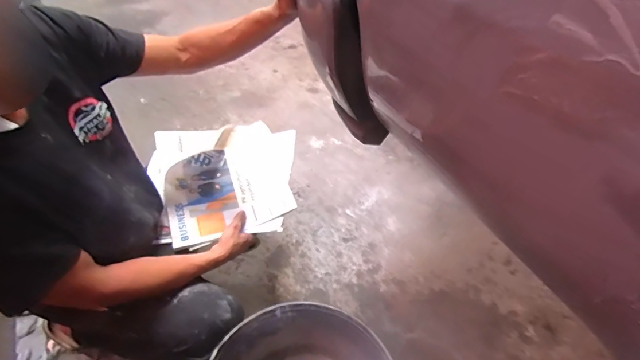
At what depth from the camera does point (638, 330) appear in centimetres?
28.1

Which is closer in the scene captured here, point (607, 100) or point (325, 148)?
point (607, 100)

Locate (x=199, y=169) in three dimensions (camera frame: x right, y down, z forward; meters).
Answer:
(-0.296, -0.025, 0.866)

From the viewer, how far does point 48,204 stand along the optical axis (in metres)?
0.490

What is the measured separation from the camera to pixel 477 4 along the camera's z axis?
27.6 cm

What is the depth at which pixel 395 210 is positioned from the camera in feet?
3.892

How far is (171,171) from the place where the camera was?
82.5cm

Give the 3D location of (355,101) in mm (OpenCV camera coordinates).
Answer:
(57, -124, 557)

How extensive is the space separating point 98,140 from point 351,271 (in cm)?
72.0

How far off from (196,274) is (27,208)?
30.6cm

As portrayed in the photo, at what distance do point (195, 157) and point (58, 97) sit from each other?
33.9cm

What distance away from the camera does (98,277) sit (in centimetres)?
56.7

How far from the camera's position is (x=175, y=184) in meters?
0.832

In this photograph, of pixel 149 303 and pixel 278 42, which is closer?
pixel 149 303

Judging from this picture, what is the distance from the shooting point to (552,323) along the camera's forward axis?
0.877 metres

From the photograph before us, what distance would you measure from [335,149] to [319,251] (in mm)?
503

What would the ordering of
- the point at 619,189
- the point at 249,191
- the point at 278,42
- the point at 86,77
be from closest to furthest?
the point at 619,189 < the point at 86,77 < the point at 249,191 < the point at 278,42

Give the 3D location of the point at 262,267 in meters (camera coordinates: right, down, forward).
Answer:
(-0.170, 0.260, 1.038)

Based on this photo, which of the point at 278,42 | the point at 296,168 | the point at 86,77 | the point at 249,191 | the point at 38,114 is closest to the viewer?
the point at 38,114

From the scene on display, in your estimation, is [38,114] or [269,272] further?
[269,272]

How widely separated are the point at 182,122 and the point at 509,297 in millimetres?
1487

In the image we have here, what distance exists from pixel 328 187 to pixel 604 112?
1063mm

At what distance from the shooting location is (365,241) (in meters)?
1.107
